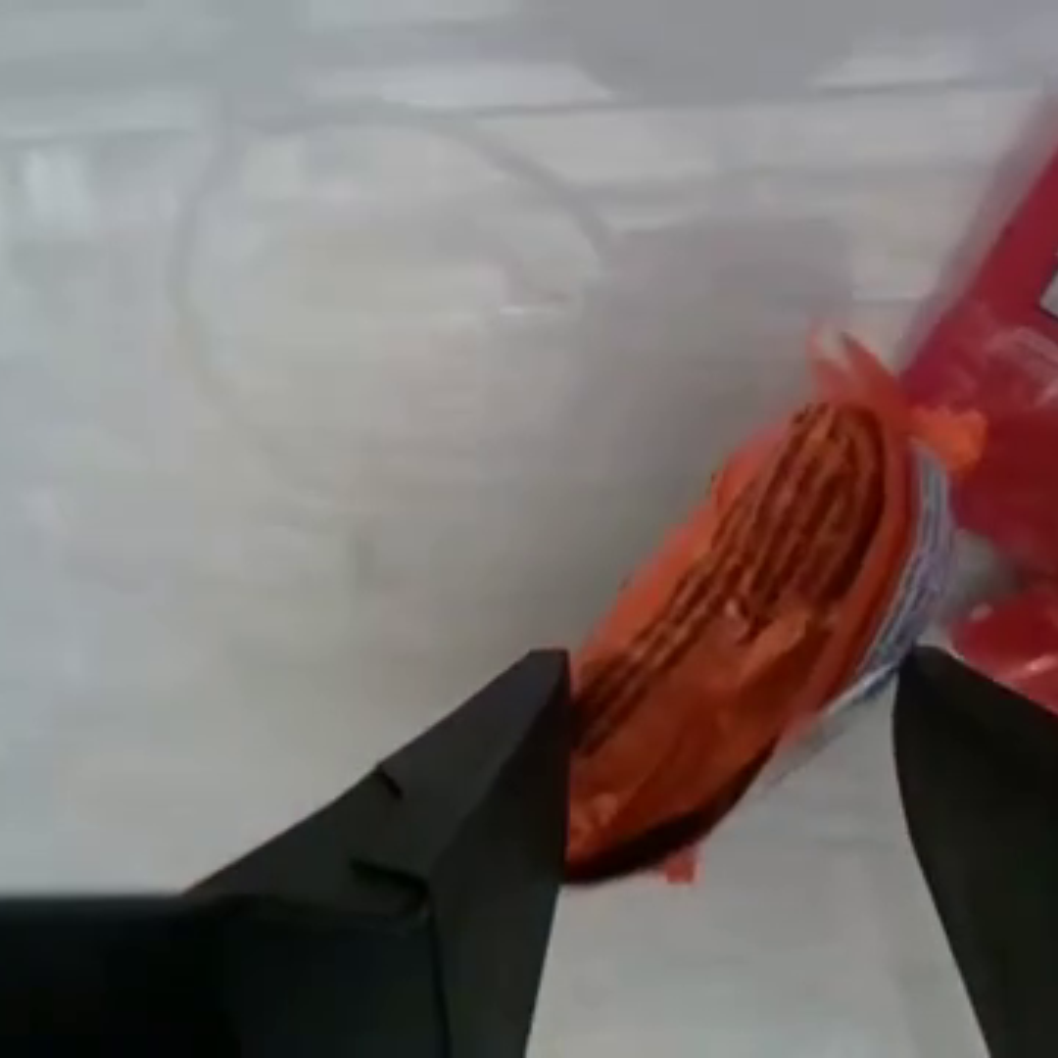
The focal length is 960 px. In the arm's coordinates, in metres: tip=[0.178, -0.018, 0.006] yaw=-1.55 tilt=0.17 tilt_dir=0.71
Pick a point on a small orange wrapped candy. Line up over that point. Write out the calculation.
Small orange wrapped candy: pixel (750, 615)
Spot straight below the gripper: (751, 690)
Offset right in the image ≈ 0.000 m
Offset up in the image ≈ 0.012 m
Image right, in the arm's axes = (cos(yaw), sin(yaw)) = (cos(-1.55), sin(-1.55)) = (0.021, -1.000)
Image up, in the arm's axes = (-sin(yaw), cos(yaw)) = (1.000, 0.021)
Move = offset right × image right + offset up × image up = 0.000 × (0.021, -1.000) + 0.012 × (1.000, 0.021) = (0.012, 0.000) m
Target = tip + move = (0.178, -0.018) + (0.012, 0.000) = (0.190, -0.018) m
Length of the move = √(0.012² + 0.000²) = 0.012 m
Lined up to begin with (within 0.02 m)? 0.012 < 0.02, so yes
